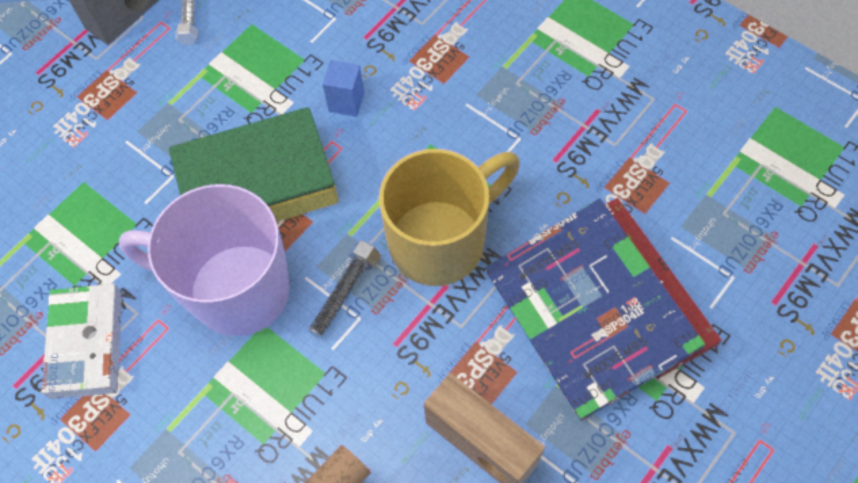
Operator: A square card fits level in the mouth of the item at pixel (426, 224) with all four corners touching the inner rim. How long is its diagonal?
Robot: Approx. 2.6 inches
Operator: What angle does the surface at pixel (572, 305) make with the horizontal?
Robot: Approx. 10°
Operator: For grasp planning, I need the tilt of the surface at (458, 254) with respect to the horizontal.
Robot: Approx. 89°
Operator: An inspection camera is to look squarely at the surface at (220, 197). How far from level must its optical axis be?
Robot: Approx. 2°
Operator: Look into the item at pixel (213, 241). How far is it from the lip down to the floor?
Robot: Approx. 3.0 inches
